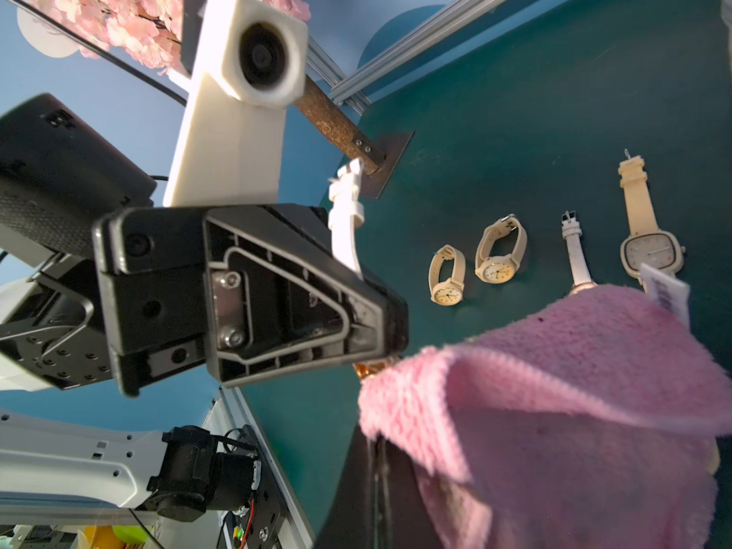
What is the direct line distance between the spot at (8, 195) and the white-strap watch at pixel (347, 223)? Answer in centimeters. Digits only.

17.6

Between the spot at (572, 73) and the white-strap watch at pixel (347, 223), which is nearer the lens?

white-strap watch at pixel (347, 223)

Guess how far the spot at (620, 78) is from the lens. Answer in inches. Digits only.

12.5

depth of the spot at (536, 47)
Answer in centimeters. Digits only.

43.5

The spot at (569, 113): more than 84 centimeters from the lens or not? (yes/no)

No

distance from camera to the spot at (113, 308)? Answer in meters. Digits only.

0.111

